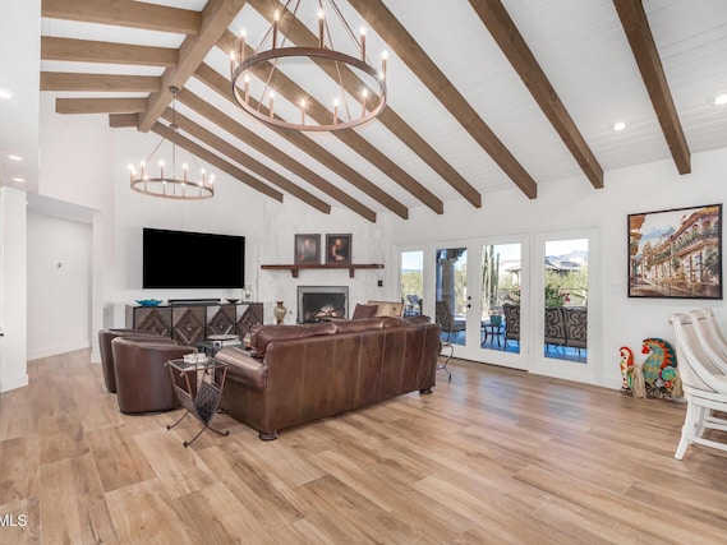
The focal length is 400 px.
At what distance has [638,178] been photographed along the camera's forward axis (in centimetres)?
493

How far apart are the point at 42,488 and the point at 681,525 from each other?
3.63 meters

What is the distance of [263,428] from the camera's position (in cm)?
310

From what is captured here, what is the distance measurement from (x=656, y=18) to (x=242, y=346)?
5262 mm

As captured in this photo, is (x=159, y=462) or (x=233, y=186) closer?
(x=159, y=462)

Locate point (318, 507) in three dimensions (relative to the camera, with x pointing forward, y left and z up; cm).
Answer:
(225, 26, -133)

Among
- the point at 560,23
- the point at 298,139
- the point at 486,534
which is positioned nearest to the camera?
the point at 486,534

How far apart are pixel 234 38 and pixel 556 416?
15.9ft

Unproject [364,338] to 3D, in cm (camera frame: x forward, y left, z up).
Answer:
(368, -1, -61)

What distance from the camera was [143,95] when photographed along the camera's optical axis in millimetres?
5529

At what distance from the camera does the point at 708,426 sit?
3.23 m

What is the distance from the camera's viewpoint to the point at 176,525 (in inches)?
80.2

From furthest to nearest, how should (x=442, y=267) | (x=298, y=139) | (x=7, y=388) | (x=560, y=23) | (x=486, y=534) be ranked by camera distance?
(x=442, y=267), (x=298, y=139), (x=7, y=388), (x=560, y=23), (x=486, y=534)

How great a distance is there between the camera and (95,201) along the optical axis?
5874mm

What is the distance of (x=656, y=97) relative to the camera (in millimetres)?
3651

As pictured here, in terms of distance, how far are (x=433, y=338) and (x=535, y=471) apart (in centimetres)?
189

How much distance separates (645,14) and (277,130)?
4.06 metres

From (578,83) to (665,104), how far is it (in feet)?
2.42

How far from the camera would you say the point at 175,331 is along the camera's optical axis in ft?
20.4

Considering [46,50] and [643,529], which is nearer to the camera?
[643,529]

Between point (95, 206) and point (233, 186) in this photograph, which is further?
point (233, 186)

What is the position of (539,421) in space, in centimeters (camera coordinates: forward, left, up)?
(374, -160, -136)

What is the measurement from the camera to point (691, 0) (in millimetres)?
2961
